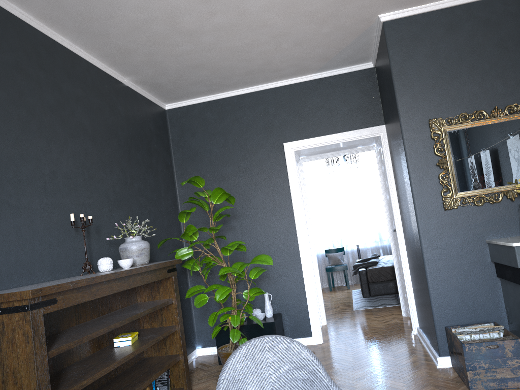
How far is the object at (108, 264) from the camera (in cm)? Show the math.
Opposite edges: (97, 264), (132, 264)
True span ≈ 25.5 cm
Span in pixels = 132 - 97 = 35 px
Focal length ≈ 450 px
Depth = focal length · true span / span in pixels = 450 · 25.5 / 35 = 327.9 cm
